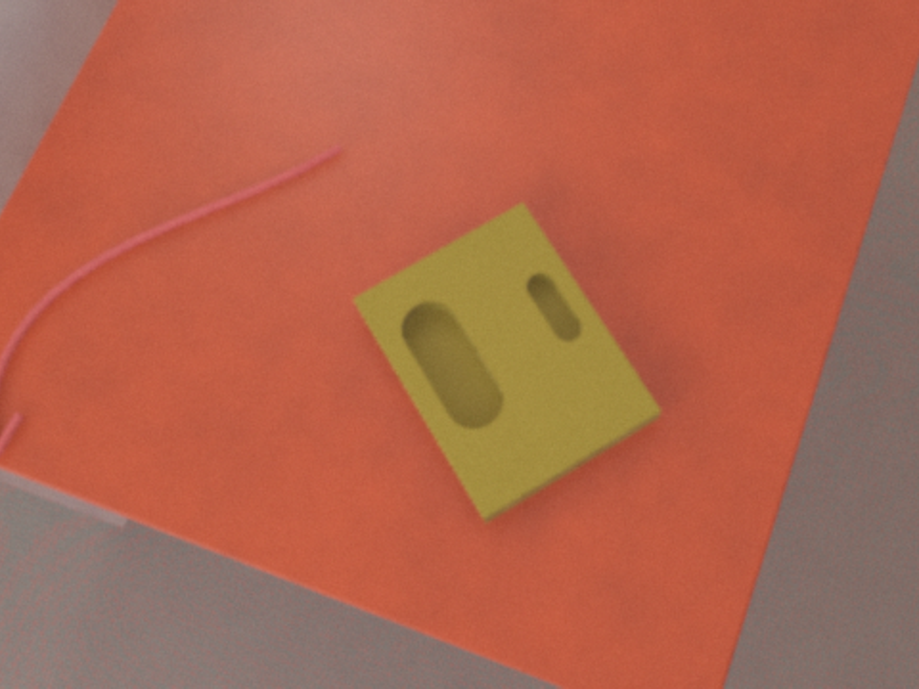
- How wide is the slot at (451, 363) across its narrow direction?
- approximately 0.042m
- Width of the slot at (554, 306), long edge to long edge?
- approximately 0.021m
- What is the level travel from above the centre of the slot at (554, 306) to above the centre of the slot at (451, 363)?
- approximately 0.086m
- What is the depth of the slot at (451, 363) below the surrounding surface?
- approximately 0.017m
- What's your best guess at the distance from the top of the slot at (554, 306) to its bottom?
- approximately 0.012m
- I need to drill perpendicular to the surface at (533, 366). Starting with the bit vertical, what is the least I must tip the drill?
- approximately 0°
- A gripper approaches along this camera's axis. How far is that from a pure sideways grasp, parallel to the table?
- approximately 72°
